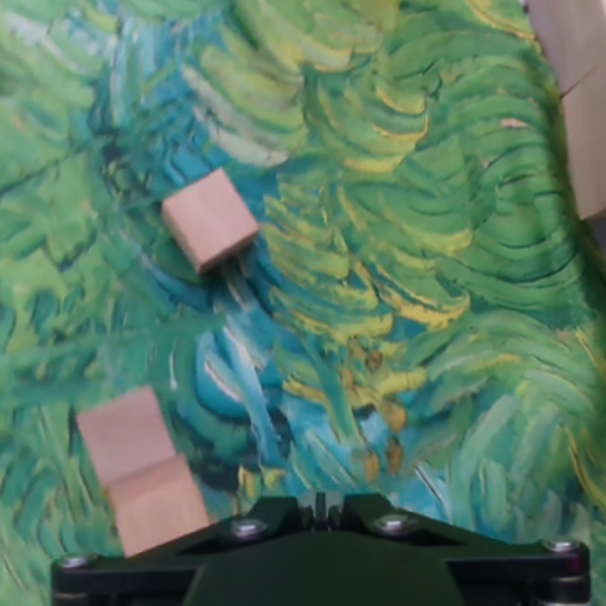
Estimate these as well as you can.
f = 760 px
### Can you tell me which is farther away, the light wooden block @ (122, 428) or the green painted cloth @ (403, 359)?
green painted cloth

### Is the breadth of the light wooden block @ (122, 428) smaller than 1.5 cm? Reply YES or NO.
NO

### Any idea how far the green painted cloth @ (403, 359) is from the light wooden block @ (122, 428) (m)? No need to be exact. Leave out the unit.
0.13

